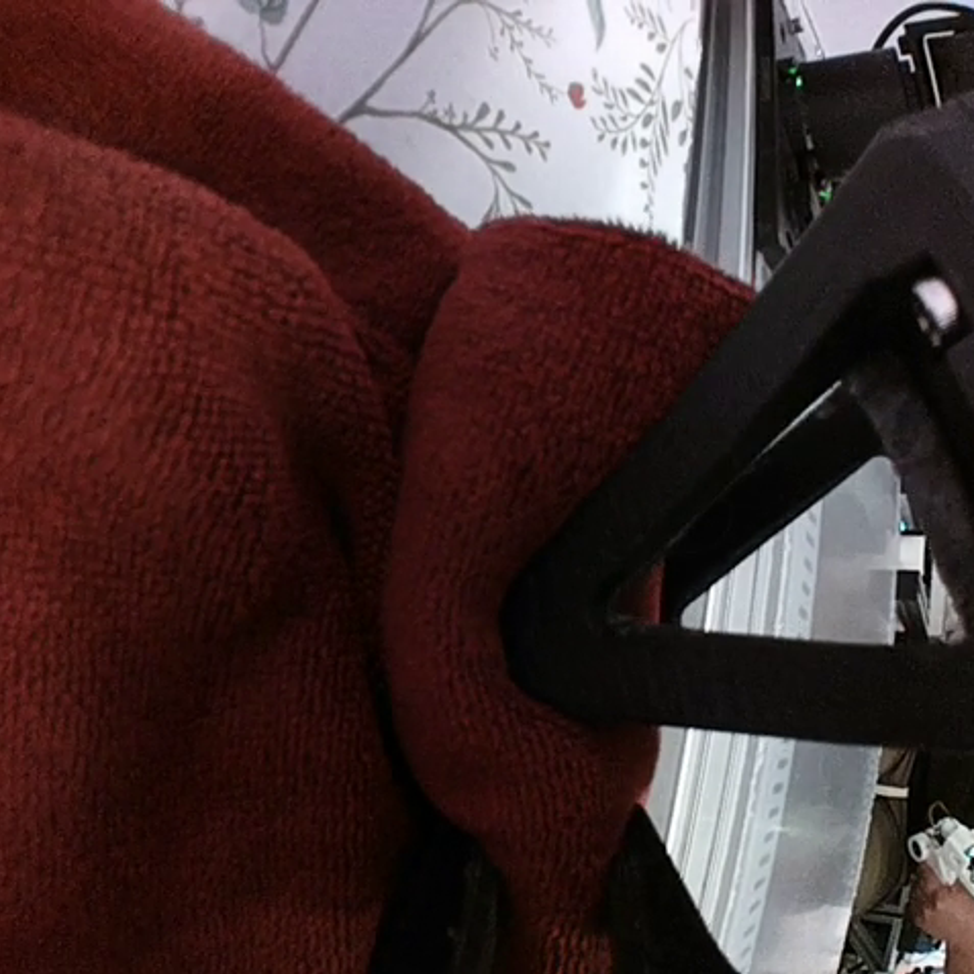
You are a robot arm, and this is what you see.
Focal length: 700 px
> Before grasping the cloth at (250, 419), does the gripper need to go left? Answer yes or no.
yes
